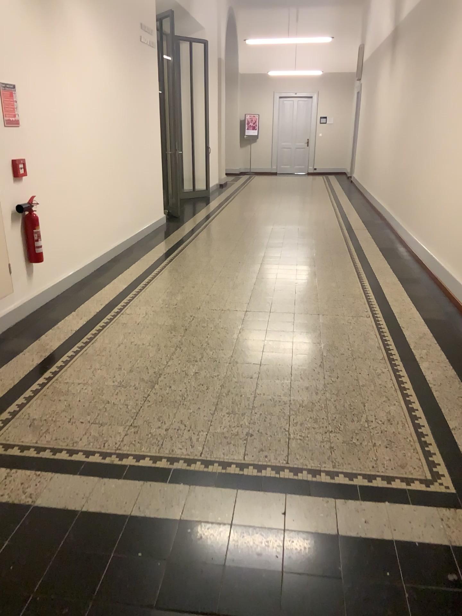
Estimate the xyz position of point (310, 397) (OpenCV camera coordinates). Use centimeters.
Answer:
(45, 54, 288)

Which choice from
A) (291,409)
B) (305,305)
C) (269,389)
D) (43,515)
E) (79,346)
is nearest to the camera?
(43,515)

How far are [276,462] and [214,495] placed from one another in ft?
1.18

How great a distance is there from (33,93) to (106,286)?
1.74 meters

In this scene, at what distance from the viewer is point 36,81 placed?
162 inches

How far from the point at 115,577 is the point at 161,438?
0.83 metres

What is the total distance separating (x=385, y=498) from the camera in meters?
2.10

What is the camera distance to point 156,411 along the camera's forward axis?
2.73m

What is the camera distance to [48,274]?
4.46 m

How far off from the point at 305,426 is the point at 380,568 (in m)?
0.90

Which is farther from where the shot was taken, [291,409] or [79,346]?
[79,346]

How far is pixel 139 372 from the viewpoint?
3156mm

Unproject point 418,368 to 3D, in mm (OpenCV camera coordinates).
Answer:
(1189, 422, 3219)

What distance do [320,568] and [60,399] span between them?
170cm

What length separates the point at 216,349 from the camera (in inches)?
138

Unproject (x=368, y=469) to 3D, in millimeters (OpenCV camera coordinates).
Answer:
(615, 748, 2275)

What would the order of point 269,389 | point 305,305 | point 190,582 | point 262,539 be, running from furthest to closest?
1. point 305,305
2. point 269,389
3. point 262,539
4. point 190,582

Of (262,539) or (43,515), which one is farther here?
(43,515)

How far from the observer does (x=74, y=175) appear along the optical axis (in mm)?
4785

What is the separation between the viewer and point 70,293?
4656 millimetres

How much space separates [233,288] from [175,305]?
2.17 ft

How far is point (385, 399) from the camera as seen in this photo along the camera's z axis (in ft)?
9.36

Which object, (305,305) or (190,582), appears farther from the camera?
(305,305)
